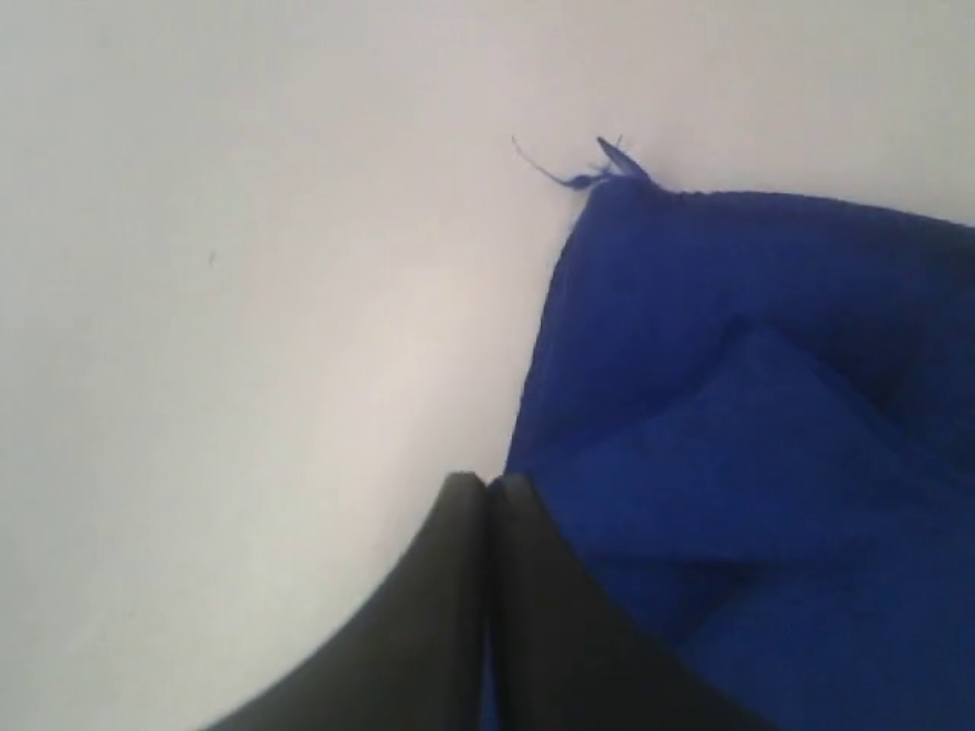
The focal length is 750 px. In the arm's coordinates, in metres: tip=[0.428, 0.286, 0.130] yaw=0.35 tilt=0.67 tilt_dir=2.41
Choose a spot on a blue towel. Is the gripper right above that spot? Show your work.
Blue towel: at (742, 437)
Where the gripper would land: (603, 523)
Gap right in the image ≈ 0.039 m
Gap up in the image ≈ 0.025 m
Image right, in the arm's axes = (cos(yaw), sin(yaw)) = (cos(0.35), sin(0.35)) = (0.939, 0.343)
Image up, in the arm's axes = (-sin(yaw), cos(yaw)) = (-0.343, 0.939)
Move = gap right * image right + gap up * image up = 0.039 * (0.939, 0.343) + 0.025 * (-0.343, 0.939) = (0.028, 0.037) m
New position = tip + move = (0.428, 0.286) + (0.028, 0.037) = (0.456, 0.323) m
Length of the move = sqrt(0.028^2 + 0.037^2) = 0.046 m
Lined up (within 0.02 m)? 0.046 >= 0.02, so no
